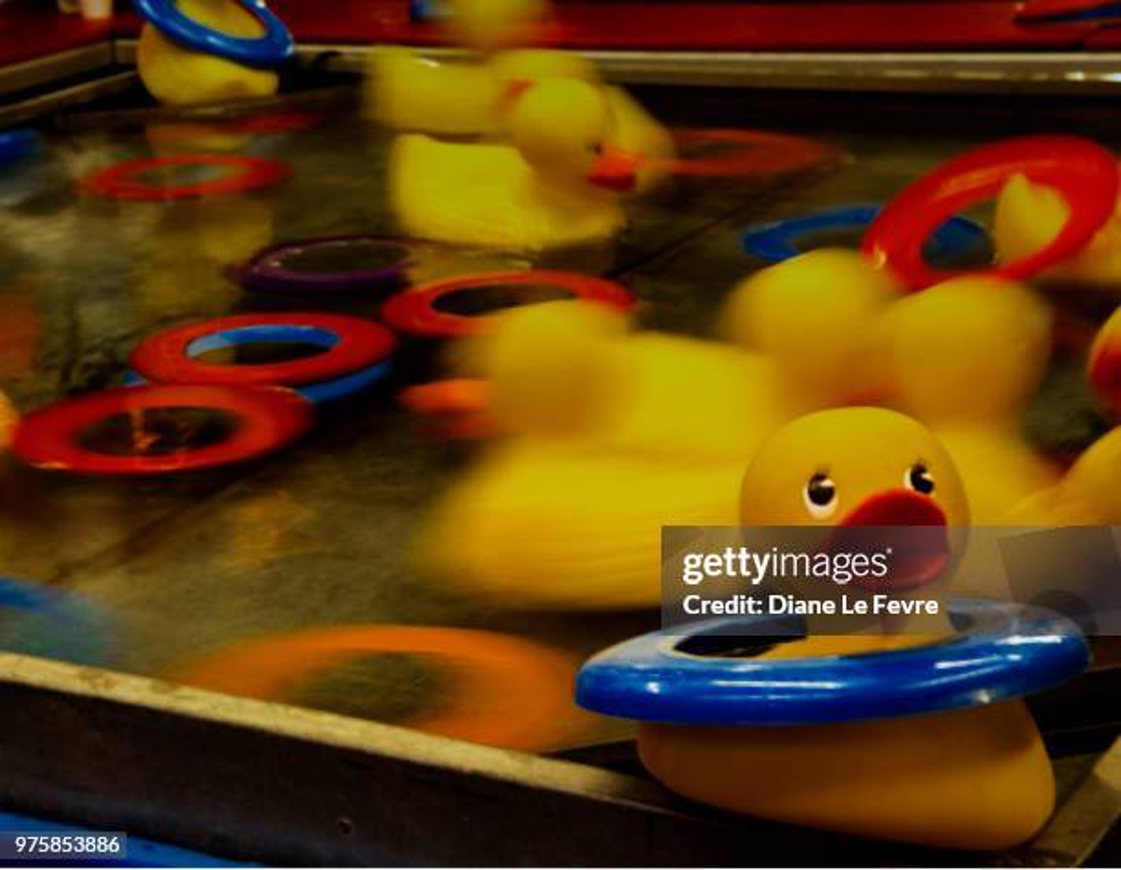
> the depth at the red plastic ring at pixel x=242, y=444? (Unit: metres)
1.48 m.
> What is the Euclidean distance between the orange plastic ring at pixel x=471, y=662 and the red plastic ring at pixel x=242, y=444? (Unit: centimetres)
30 cm.
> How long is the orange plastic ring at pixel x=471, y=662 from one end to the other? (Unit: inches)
7 in.
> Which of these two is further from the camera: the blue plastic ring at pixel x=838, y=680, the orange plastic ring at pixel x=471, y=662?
The orange plastic ring.
